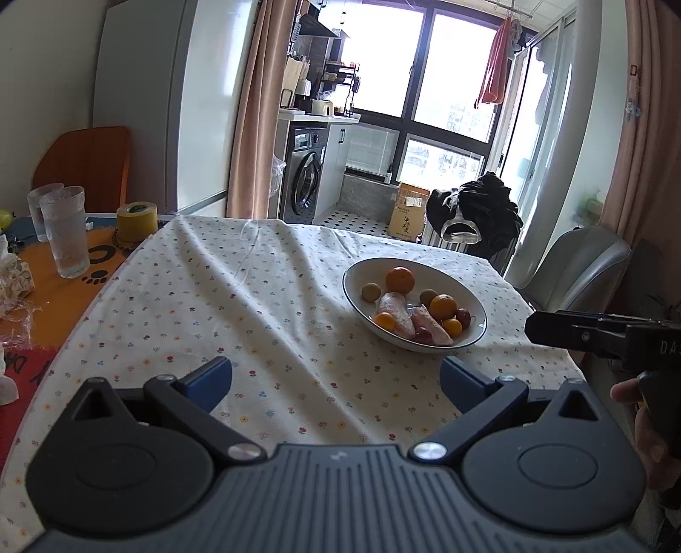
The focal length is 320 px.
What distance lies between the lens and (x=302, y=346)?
35.2cm

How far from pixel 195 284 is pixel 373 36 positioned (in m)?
2.989

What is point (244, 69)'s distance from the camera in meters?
1.007

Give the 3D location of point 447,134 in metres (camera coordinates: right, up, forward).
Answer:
(0.993, 1.343, 2.492)

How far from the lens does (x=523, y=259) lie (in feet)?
4.296

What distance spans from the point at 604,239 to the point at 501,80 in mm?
1405

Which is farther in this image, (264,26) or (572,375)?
(264,26)

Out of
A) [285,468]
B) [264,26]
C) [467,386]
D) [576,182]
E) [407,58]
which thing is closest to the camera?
[285,468]

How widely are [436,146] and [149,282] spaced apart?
2.823 m

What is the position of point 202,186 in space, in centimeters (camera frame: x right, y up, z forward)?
(-50.2, 36.5, 107.3)

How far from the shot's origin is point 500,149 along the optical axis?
7.421 feet

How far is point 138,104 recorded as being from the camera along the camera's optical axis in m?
0.803

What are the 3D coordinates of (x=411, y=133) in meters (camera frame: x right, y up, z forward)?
(0.678, 1.369, 2.595)

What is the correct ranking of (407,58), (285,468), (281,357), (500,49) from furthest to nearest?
1. (407,58)
2. (500,49)
3. (281,357)
4. (285,468)

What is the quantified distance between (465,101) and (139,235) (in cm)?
278.4

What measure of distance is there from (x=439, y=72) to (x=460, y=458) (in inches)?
118.62

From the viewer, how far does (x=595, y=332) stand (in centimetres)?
12.3

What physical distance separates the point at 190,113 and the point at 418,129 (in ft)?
7.412

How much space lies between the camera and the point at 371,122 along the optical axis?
2.660 meters

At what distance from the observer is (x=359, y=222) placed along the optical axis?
2770mm

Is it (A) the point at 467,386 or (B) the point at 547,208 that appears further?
(B) the point at 547,208

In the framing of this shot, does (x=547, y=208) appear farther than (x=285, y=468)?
Yes

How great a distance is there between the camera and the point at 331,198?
2689 millimetres
